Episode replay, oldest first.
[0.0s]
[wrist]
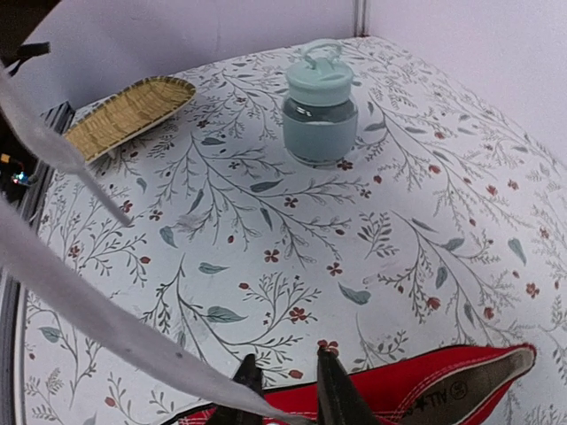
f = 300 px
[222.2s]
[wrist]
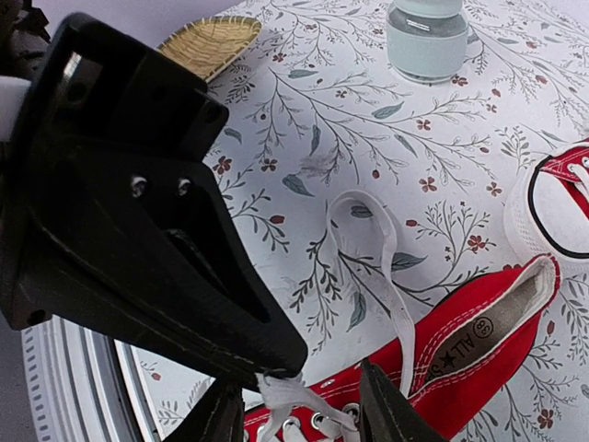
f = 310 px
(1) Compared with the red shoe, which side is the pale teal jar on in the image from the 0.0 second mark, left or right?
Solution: left
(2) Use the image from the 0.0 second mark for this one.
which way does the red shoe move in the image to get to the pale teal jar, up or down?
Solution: up
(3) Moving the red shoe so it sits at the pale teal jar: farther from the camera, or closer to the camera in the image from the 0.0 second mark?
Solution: farther
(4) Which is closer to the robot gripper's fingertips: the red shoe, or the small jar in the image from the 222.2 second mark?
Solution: the red shoe
